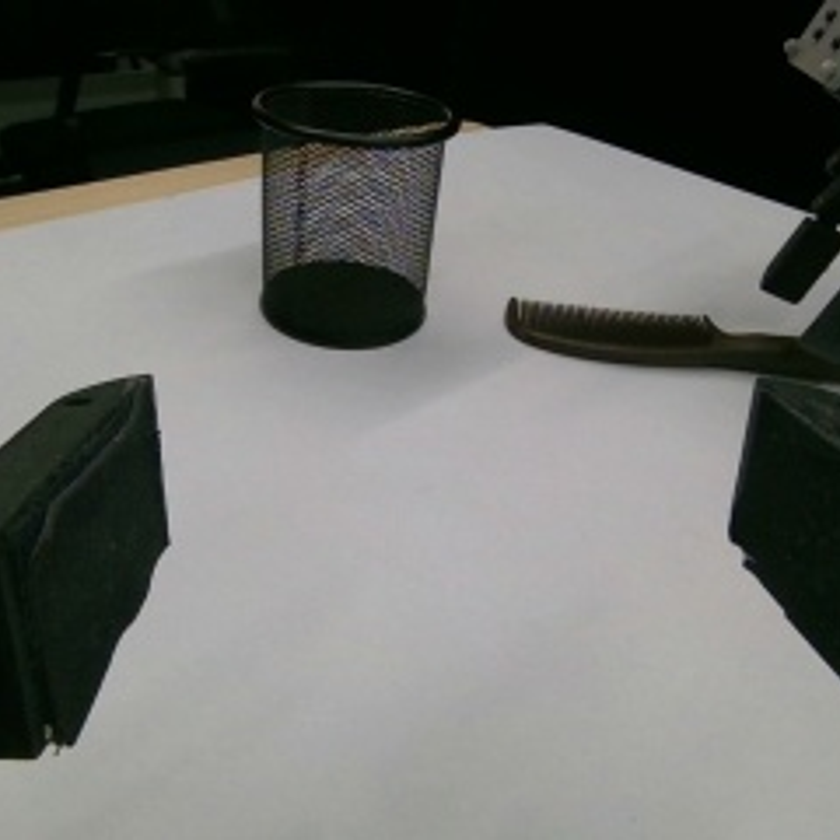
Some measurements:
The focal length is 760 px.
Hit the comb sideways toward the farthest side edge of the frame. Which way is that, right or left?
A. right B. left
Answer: B. left
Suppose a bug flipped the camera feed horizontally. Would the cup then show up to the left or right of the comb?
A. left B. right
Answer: B. right
